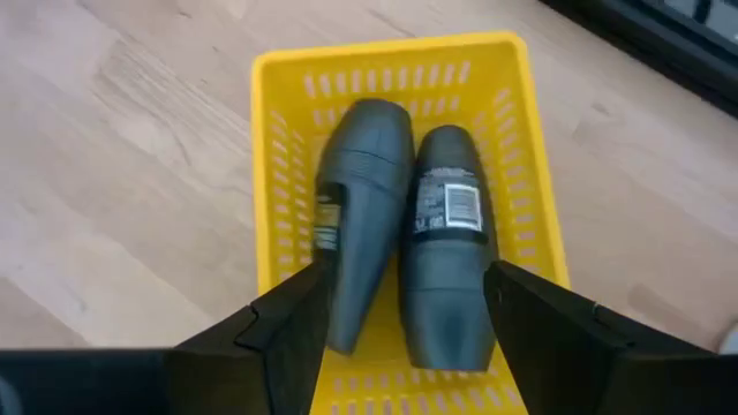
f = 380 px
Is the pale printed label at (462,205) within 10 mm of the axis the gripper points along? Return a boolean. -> false
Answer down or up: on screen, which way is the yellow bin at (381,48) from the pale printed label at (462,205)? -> up
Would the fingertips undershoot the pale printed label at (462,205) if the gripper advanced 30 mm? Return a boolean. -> true
